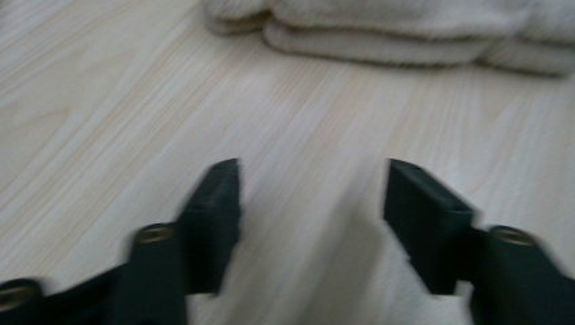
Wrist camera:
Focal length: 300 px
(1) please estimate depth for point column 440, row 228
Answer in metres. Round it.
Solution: 0.07 metres or so.
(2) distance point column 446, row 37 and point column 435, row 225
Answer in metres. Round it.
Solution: approx 0.10 metres
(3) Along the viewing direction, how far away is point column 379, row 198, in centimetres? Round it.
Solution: The depth is 12 centimetres.
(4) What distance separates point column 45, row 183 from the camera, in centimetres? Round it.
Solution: Maybe 12 centimetres.
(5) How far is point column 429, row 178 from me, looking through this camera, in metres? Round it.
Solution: Looks like 0.08 metres.
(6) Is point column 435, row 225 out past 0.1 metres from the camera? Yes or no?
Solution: no
